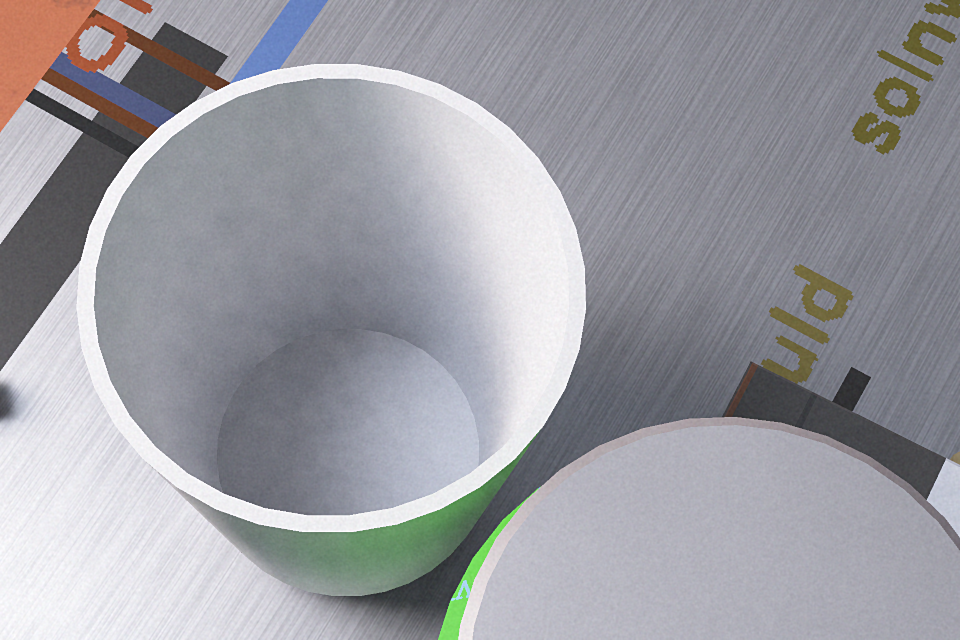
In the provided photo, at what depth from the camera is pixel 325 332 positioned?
1.537 ft

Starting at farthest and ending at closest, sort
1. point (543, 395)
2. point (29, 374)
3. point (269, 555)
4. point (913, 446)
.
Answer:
point (29, 374) > point (913, 446) > point (269, 555) > point (543, 395)

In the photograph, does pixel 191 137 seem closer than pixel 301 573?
Yes

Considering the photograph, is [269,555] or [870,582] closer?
[870,582]

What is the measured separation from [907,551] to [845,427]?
0.131m

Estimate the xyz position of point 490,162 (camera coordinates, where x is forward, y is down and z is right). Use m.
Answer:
(0.393, -0.030, 0.002)

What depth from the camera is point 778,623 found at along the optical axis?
0.987 feet

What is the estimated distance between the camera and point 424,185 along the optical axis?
1.356 feet

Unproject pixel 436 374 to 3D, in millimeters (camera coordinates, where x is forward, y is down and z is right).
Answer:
(466, 12, -10)

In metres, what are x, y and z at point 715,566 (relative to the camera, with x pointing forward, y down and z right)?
(0.304, 0.036, 0.034)

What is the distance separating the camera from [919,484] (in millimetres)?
431

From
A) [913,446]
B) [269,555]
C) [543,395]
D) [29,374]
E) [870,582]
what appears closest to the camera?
[870,582]

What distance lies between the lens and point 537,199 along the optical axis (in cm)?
38.4

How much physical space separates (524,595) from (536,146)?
0.678 feet

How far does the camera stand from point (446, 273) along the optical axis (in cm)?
43.5

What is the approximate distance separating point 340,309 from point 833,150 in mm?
124

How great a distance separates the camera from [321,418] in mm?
461

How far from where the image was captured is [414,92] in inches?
15.30

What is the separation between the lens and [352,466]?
457mm

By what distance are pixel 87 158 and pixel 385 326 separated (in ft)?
0.273

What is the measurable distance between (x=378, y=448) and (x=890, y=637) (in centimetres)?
17.9

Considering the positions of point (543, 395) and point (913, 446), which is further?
point (913, 446)

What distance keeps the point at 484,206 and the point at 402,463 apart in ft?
0.252
